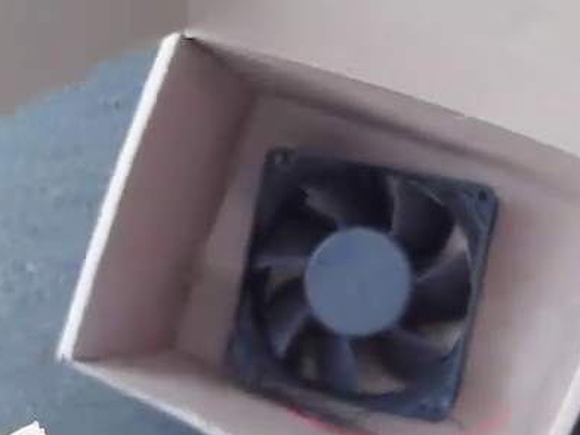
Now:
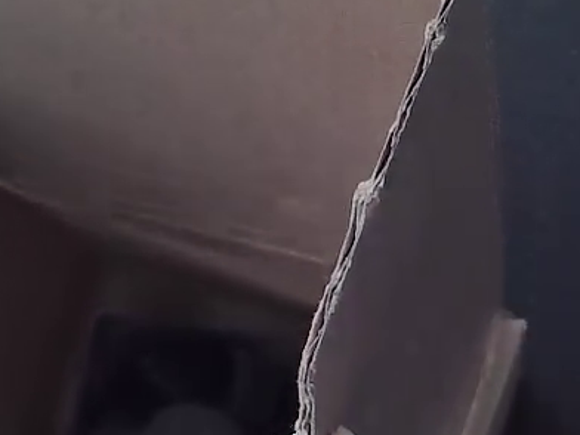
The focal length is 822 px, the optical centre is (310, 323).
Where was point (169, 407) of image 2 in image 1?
[338, 231]
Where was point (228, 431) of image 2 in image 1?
[395, 252]
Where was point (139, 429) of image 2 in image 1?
[309, 250]
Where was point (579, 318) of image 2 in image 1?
out of view
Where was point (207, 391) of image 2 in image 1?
[374, 217]
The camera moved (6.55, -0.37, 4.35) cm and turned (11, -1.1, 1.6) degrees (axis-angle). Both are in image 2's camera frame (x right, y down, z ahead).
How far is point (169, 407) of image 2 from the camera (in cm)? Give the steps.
Same point in image 1: (338, 231)
Lens distortion: small
With the camera's turn undone = (338, 231) rotated by (-11, 1.1, -1.6) degrees = (353, 388)
Disparity in x = 353 - 169 = 184 px
Pixels from centre = 353 - 310 = 43 px
Depth = (focal length · move right - pixels from centre · move ahead) / disparity = (822 · 6.55 - 43 · 4.35) / 184 = (5384.1 - 187.05) / 184 = 5197.05 / 184 = 28.2 cm
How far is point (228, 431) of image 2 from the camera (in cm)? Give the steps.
Same point in image 1: (395, 252)
Lens distortion: small
With the camera's turn undone = (395, 252) rotated by (-11, 1.1, -1.6) degrees = (411, 408)
Disparity in x = 411 - 228 = 183 px
Pixels from centre = 411 - 310 = 101 px
Depth = (focal length · move right - pixels from centre · move ahead) / disparity = (822 · 6.55 - 101 · 4.35) / 183 = (5384.1 - 439.35) / 183 = 4944.75 / 183 = 27.0 cm
